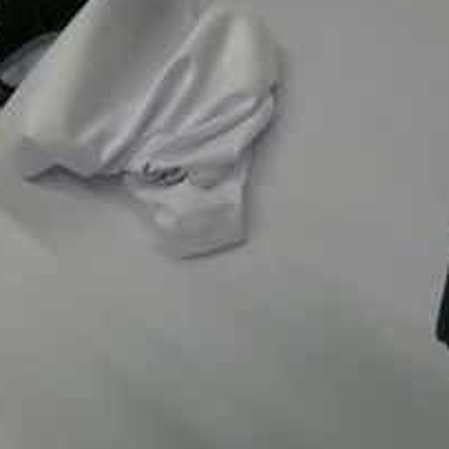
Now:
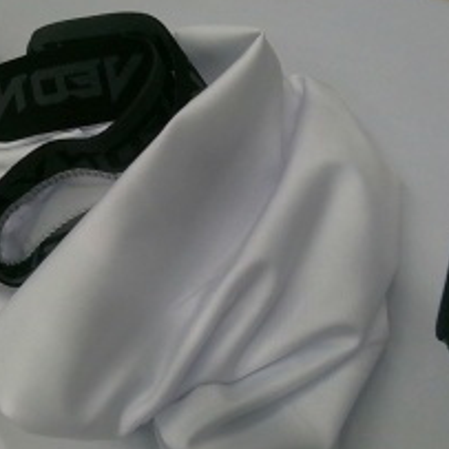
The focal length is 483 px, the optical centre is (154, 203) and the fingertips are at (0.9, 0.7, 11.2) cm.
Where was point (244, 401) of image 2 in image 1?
[183, 136]
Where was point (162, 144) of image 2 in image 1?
out of view
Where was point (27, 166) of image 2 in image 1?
[18, 22]
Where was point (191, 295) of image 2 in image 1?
[141, 87]
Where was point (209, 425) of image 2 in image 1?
[160, 150]
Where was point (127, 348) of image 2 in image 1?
[101, 109]
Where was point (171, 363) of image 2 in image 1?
[131, 120]
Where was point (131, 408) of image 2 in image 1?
[108, 146]
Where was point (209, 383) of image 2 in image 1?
[158, 132]
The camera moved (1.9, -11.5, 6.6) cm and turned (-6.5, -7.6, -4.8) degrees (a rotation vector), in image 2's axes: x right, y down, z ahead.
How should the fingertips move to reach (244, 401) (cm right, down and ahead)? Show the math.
Match in image 1: (183, 136)
Lens distortion: small
With the camera's turn undone = (183, 136) rotated by (6.5, 7.6, 4.8) degrees = (258, 83)
Shift in y = 83 - 401 = -318 px
Pixels from centre = 83 - 203 = -120 px
Depth = (focal length * move down - pixels from centre * move ahead) / shift = (483 * (-11.5) - (-120) * 6.6) / (-318) = (-5554.5 - (-792)) / (-318) = -4762.5 / (-318) = 15.0 cm
Right of the camera = (x - centre x) * depth / focal length = (244 - 154) * 15.0 / 483 = 2.8 cm
Down from the camera = (y - centre y) * depth / focal length = (401 - 203) * 15.0 / 483 = 6.1 cm
Offset = (right, down, depth) - fingertips = (2.8, 6.1, 15.0) - (0.9, 0.7, 11.2) = (1.9, 5.4, 3.8) cm
Would the fingertips close on that exact spot? no
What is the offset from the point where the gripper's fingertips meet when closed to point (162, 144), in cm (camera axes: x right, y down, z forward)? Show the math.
Match in image 1: out of view, so can't triangulate
Depth by eye ~ 15.3 cm
Right of the camera = (x - centre x) * depth / focal length = (162 - 154) * 15.3 / 483 = 0.3 cm
Down from the camera = (y - centre y) * depth / focal length = (144 - 203) * 15.3 / 483 = -1.9 cm
Offset = (right, down, depth) - fingertips = (0.3, -1.9, 15.3) - (0.9, 0.7, 11.2) = (-0.6, -2.6, 4.1) cm
Would the fingertips close on that exact spot? no
